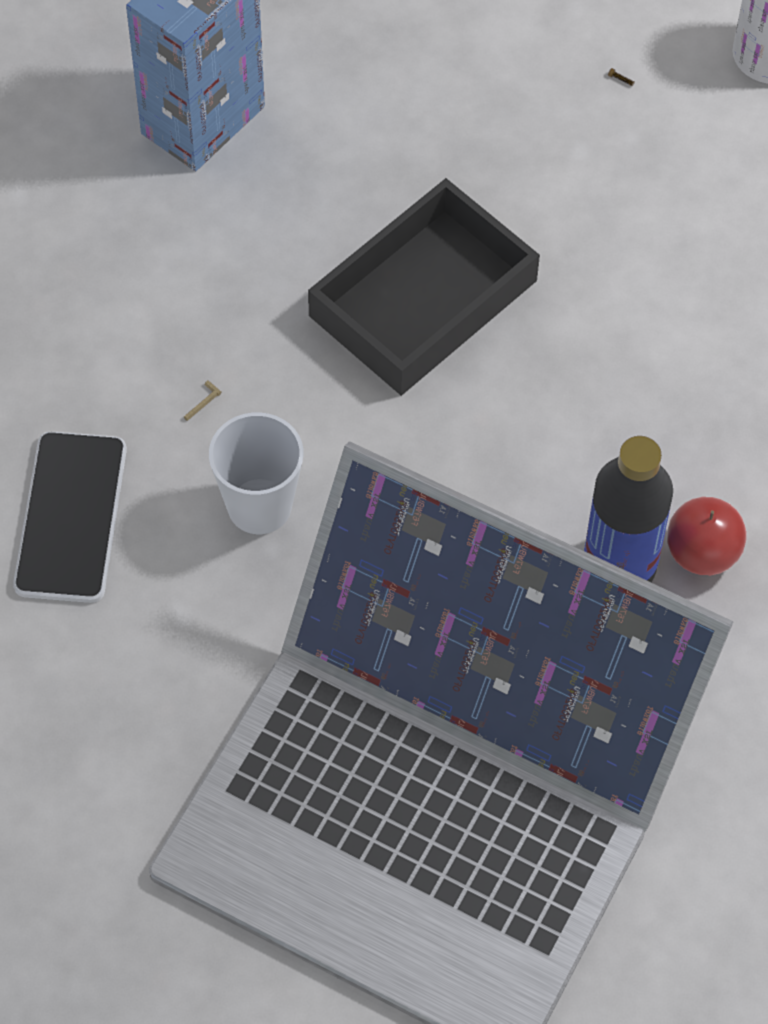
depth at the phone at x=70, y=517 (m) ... 2.0
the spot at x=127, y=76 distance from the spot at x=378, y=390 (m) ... 0.4
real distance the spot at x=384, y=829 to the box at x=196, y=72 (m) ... 0.6
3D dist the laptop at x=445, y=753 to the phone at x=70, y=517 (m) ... 0.3
